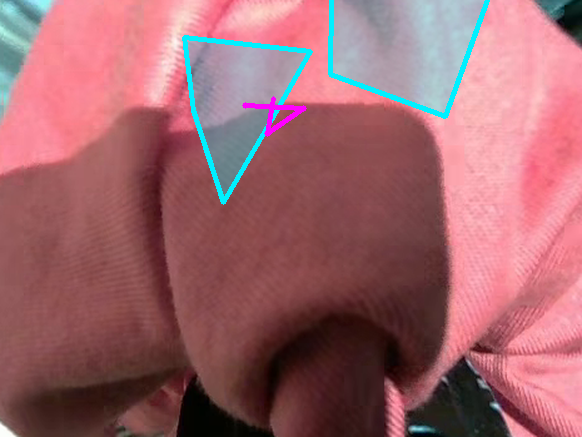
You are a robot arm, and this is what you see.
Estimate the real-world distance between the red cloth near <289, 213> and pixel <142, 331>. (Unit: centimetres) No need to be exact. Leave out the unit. 3
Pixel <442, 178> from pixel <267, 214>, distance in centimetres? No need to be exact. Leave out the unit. 2
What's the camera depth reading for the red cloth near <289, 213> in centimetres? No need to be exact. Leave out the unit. 6
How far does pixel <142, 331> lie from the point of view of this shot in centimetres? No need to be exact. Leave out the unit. 7
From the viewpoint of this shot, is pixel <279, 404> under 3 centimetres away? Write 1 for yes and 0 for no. 0
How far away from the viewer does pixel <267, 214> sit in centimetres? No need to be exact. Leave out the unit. 6
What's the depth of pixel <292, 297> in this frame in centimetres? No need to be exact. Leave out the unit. 6
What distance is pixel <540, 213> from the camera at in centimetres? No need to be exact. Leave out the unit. 7
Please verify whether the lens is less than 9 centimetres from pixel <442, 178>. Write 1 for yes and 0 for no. 1
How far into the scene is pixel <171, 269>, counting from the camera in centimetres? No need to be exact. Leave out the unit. 6
